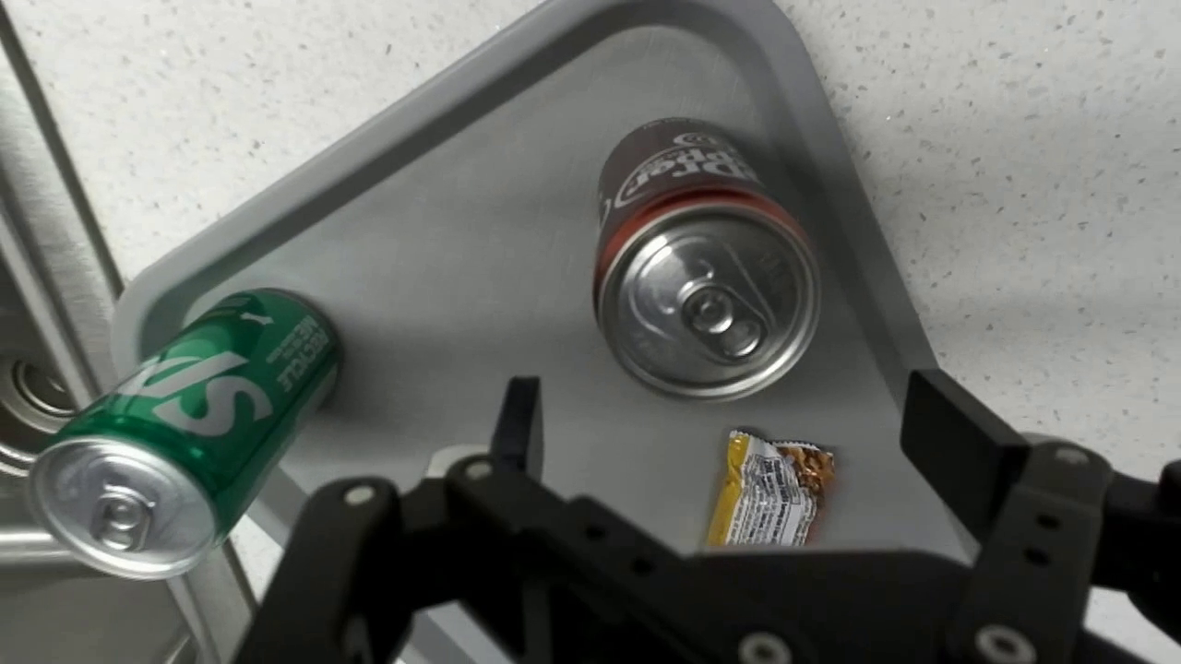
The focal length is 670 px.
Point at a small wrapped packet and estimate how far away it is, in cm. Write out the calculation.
Position in the image: (774, 494)
Edges: (721, 486), (819, 508)
Size in the image = √((819 - 721)² + (508 - 486)²) = 100 px
True size ≈ 4.3 cm
Distance from the camera = focal length × true size / size in the image = 670 × 4.3 / 100 = 28.8 cm
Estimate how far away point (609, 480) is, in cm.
32.1
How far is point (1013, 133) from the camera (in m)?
0.25
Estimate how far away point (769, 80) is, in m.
0.23
